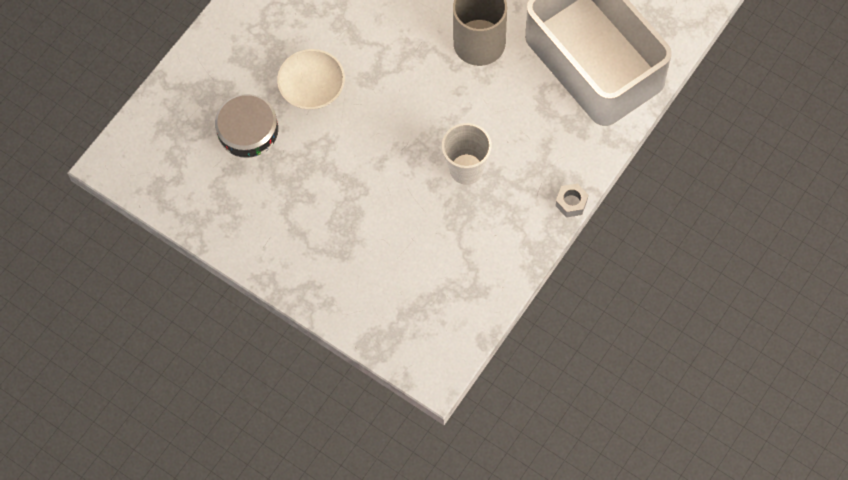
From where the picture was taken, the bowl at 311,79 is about 2.45 m away.
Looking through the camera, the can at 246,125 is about 2.39 m away.
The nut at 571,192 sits 2.37 m from the camera.
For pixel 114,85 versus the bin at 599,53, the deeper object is pixel 114,85.
